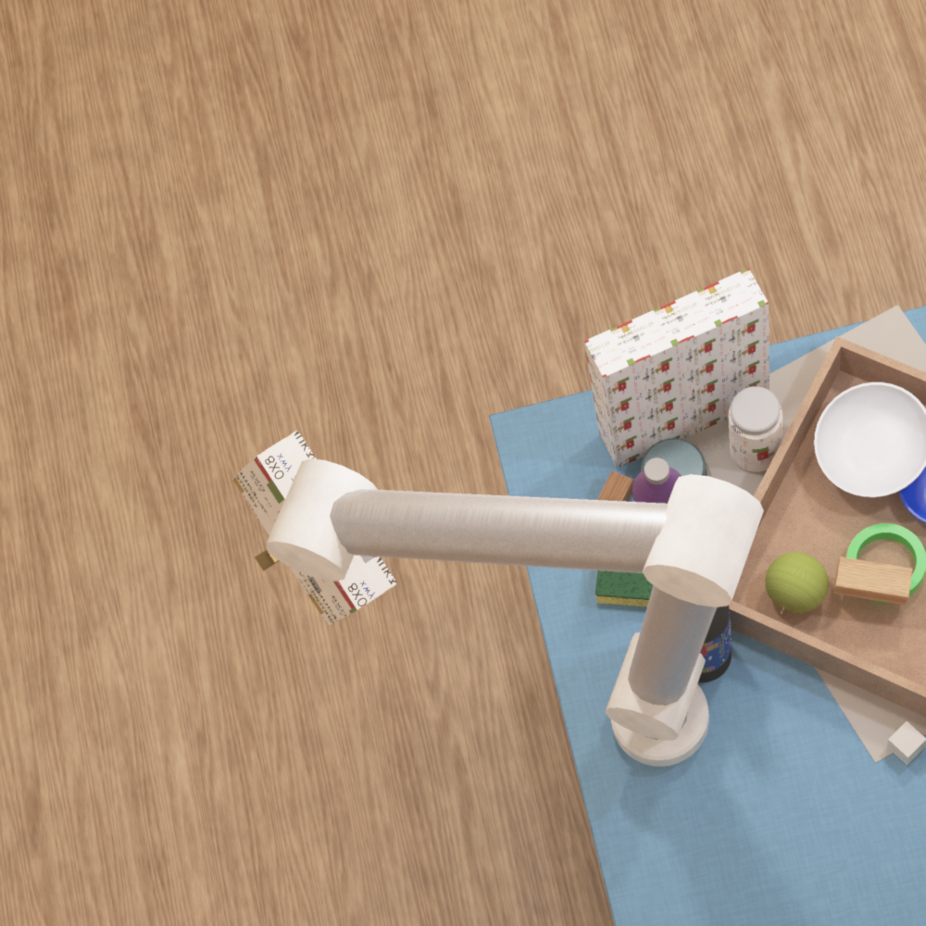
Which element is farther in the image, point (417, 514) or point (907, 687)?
point (907, 687)

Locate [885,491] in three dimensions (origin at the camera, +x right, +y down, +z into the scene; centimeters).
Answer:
(53.8, 3.6, 307.9)

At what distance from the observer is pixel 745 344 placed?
302.6 centimetres

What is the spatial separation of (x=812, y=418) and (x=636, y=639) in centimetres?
44.1

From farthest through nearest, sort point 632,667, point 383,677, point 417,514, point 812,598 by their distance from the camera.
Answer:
point 383,677 → point 812,598 → point 632,667 → point 417,514

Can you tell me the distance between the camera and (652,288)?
406.7cm

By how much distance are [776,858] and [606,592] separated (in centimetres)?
40.0

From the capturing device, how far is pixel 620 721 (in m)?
2.935

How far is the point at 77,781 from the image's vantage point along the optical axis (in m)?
3.841

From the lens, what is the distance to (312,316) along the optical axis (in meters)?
4.123

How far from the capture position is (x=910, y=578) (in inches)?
118.35

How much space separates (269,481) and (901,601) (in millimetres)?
812

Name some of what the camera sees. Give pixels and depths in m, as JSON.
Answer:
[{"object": "bowl", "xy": [872, 440], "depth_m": 3.121}, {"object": "jar", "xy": [755, 428], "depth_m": 3.053}]

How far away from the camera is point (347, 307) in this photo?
13.523 ft

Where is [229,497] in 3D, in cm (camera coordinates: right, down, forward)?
(-38.7, 5.7, 400.6)

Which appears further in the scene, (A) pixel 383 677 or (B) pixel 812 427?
(A) pixel 383 677

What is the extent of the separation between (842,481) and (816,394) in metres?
0.119

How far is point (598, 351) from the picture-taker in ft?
9.692
